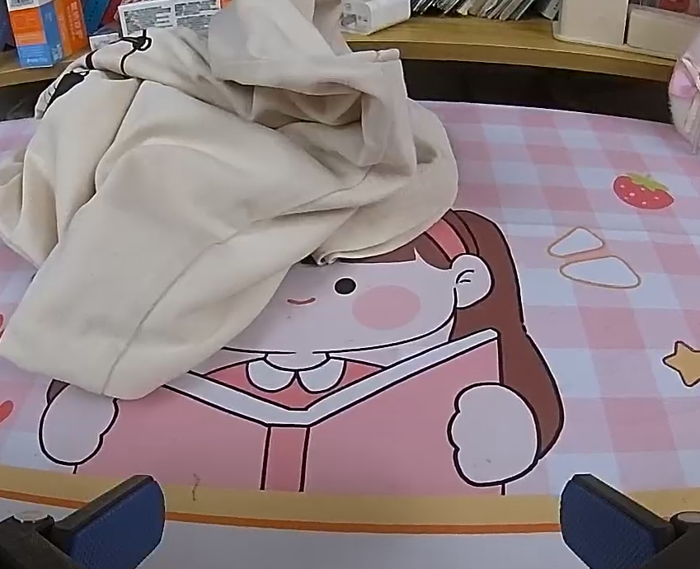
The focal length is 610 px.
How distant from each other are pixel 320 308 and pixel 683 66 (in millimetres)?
319

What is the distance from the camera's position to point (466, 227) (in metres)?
0.314

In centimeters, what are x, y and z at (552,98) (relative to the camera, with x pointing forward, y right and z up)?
(45.6, 15.8, 14.9)

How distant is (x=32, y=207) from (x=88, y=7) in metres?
0.335

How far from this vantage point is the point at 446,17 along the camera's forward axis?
48.1cm

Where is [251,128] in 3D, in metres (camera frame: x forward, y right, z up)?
(0.263, -0.043, 0.069)

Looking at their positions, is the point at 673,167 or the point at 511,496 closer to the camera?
the point at 511,496

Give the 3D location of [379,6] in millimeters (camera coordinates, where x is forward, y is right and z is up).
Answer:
(445, 22, 217)

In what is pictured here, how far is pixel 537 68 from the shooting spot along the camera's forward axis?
45.6 centimetres

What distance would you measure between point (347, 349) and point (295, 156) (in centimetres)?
8.6

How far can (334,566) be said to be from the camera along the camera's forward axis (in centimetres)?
17.9

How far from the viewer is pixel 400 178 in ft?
0.903

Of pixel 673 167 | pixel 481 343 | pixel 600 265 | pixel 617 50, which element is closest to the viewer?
pixel 481 343

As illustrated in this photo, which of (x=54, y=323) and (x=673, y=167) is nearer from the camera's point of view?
(x=54, y=323)

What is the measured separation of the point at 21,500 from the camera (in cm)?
19.9

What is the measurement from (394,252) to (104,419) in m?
0.155

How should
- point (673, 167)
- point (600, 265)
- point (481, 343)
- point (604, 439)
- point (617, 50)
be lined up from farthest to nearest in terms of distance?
point (617, 50) → point (673, 167) → point (600, 265) → point (481, 343) → point (604, 439)

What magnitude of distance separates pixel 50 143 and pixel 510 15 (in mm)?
381

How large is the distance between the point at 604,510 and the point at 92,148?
27.0 centimetres

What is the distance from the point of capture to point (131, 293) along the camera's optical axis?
0.741 ft

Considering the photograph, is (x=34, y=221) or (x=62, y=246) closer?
(x=62, y=246)

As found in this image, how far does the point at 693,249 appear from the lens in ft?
0.974

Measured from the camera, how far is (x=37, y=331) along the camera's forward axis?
0.721 ft
